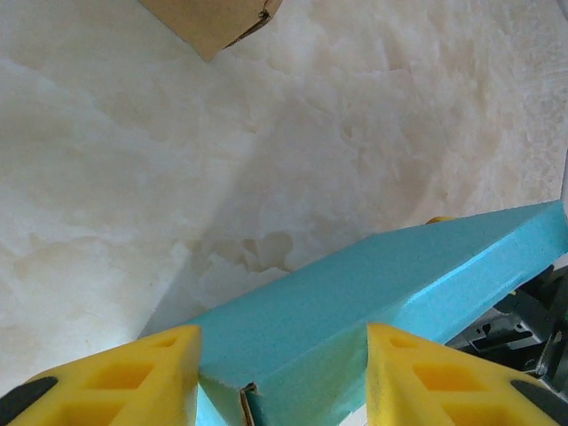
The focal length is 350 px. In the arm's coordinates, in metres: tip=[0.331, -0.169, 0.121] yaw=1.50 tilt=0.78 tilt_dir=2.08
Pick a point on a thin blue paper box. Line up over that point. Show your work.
Thin blue paper box: at (285, 358)
Where the gripper would land: (281, 343)
Error right in the picture ≈ -0.006 m
Error up in the picture ≈ 0.001 m
Picture right, in the arm's axes = (cos(yaw), sin(yaw)) = (cos(1.50), sin(1.50)) = (0.071, 0.997)
Picture up, in the arm's axes = (-sin(yaw), cos(yaw)) = (-0.997, 0.071)
Move = error right · picture right + error up · picture up = -0.006 · (0.071, 0.997) + 0.001 · (-0.997, 0.071) = (-0.001, -0.006) m
Goal = tip + move = (0.331, -0.169) + (-0.001, -0.006) = (0.330, -0.175) m
Distance to move = √((-0.001)² + (-0.006)²) = 0.006 m
Lined up before the move (within 0.02 m)? 0.006 < 0.02, so yes
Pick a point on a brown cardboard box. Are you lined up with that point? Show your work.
Brown cardboard box: at (209, 24)
Where the gripper would land: (281, 343)
Error right in the picture ≈ 0.023 m (measured in the arm's xy plane; from this camera angle, the point appears left of the landing spot)
Error up in the picture ≈ 0.120 m
Picture right, in the arm's axes = (cos(yaw), sin(yaw)) = (cos(1.50), sin(1.50)) = (0.071, 0.997)
Picture up, in the arm's axes = (-sin(yaw), cos(yaw)) = (-0.997, 0.071)
Move = error right · picture right + error up · picture up = 0.023 · (0.071, 0.997) + 0.120 · (-0.997, 0.071) = (-0.118, 0.031) m
Goal = tip + move = (0.331, -0.169) + (-0.118, 0.031) = (0.213, -0.138) m
Distance to move = √((-0.118)² + 0.031²) = 0.122 m
Lined up (within 0.02 m)? 0.122 ≥ 0.02, so no
